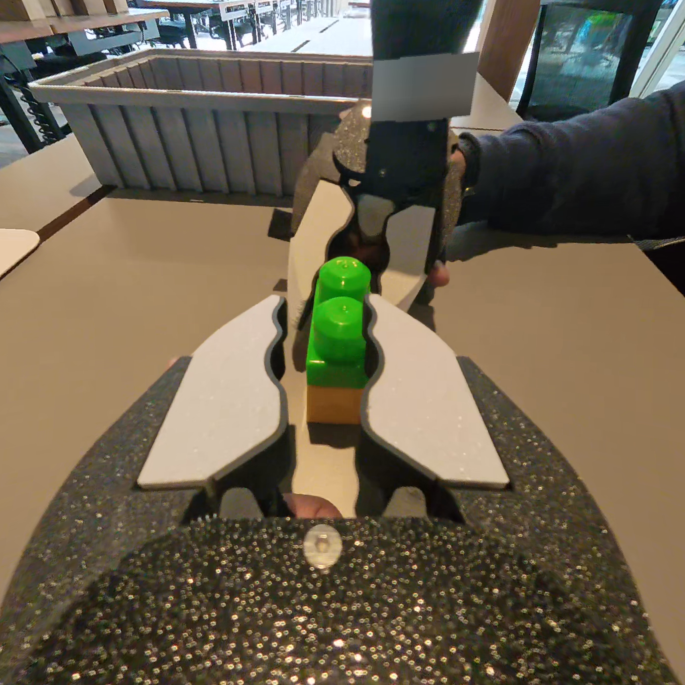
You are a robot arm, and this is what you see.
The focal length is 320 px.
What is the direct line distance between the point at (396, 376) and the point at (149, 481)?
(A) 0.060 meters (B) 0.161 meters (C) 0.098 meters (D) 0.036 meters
A
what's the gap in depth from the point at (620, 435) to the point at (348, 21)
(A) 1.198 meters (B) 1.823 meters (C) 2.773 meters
B
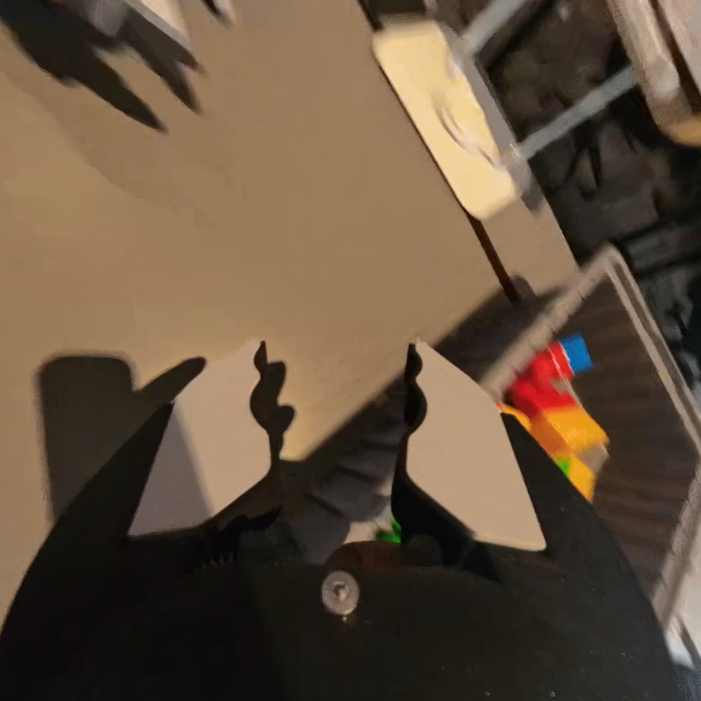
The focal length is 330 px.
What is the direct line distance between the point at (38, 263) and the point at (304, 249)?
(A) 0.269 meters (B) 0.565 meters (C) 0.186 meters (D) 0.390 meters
C
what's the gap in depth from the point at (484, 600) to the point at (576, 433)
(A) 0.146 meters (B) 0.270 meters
B
